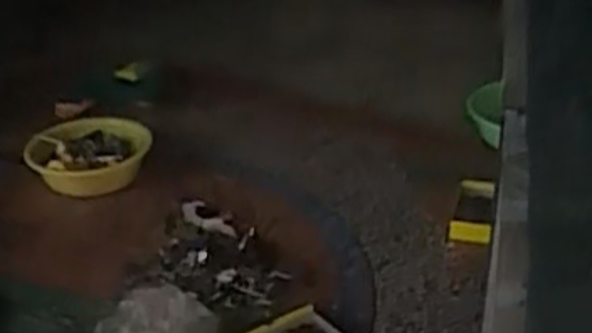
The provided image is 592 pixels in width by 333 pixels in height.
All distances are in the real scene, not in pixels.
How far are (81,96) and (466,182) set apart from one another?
0.936 m

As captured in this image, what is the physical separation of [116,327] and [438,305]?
2.120 ft

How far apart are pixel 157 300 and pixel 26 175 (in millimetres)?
572

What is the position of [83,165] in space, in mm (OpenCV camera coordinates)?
(-463, -2, 2028)

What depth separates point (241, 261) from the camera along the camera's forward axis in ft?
6.300

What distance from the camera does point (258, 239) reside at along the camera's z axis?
1.980 meters

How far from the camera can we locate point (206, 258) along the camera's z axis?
6.238ft

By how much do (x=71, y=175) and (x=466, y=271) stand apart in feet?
2.846

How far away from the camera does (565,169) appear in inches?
39.04

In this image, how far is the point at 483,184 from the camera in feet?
6.834

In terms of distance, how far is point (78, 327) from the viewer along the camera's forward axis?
5.618 feet

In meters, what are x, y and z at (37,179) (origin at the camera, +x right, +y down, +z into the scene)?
(-0.567, 0.027, 2.044)

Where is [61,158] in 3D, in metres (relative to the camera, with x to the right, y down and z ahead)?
(-0.511, -0.017, 2.031)

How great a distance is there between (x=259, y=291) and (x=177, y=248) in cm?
19.9

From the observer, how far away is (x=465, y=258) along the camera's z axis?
6.475 ft

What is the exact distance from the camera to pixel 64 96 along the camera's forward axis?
227.4 cm

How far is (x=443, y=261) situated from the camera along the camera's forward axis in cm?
199.0

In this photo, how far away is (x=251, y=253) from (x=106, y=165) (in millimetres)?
375
